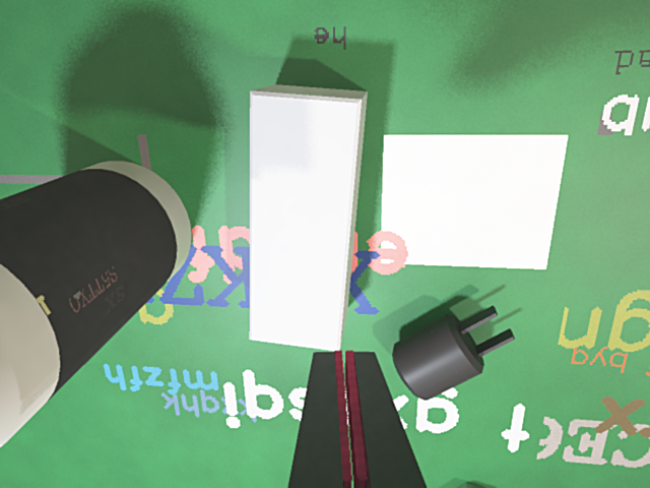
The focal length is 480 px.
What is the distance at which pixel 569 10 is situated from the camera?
158 millimetres

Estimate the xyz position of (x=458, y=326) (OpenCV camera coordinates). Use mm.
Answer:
(54, 34, 193)

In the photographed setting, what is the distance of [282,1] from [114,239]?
0.10 meters

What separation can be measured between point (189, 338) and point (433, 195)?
0.13 meters

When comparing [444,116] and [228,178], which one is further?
[228,178]

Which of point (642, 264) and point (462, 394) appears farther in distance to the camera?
point (462, 394)

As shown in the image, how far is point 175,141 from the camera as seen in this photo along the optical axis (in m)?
0.19

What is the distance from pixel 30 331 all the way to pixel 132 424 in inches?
6.29

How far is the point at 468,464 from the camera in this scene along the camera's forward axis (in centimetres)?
23.4

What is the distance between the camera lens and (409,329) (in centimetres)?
21.1

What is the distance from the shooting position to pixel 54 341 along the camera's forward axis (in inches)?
4.90

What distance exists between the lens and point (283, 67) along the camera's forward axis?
17.7 cm

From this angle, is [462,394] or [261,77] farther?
[462,394]

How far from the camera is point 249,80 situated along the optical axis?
0.594 ft

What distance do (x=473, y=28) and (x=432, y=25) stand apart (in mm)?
14

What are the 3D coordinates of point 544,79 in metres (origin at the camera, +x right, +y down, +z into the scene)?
(0.077, -0.057, 0.167)

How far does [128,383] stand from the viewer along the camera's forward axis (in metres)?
0.24
